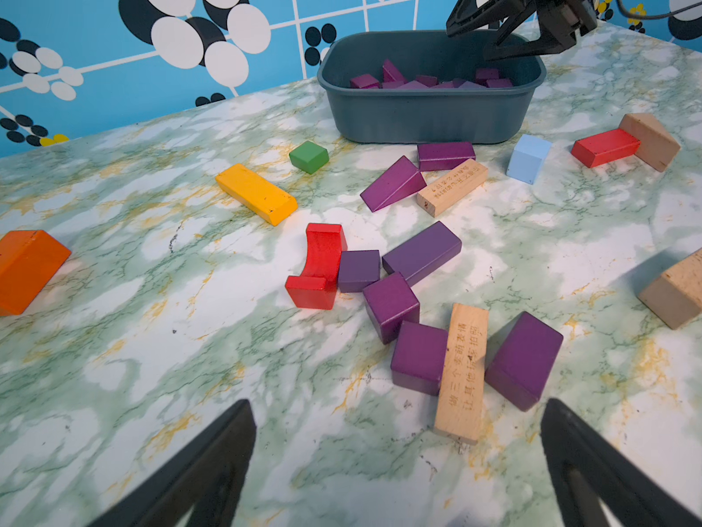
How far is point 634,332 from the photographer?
0.181 metres

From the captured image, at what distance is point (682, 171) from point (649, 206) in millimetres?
76

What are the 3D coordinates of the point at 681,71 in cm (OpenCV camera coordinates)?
(49.0, -26.7, 35.8)

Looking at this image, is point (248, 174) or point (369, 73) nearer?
point (248, 174)

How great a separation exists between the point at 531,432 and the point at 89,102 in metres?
0.587

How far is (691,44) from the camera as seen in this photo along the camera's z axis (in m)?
0.429

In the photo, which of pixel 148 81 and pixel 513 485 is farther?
pixel 148 81

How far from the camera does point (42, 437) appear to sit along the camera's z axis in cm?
21.4

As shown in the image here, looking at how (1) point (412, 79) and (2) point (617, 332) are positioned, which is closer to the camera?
(2) point (617, 332)

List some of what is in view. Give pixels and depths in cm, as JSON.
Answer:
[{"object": "red block", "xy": [320, 264], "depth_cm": 24.0}, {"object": "tan block", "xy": [461, 374], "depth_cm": 17.5}, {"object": "storage bin", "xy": [425, 114], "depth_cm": 29.5}]

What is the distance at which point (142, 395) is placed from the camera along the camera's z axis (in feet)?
0.714

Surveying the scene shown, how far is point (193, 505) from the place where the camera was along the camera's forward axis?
8.4cm

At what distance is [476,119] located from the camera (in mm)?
289

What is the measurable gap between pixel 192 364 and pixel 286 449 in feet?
0.293

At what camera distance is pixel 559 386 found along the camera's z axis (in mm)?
174

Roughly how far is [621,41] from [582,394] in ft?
2.010

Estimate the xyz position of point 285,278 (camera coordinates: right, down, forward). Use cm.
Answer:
(-5.1, 1.0, 25.4)

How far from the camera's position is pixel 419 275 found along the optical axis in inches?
8.88
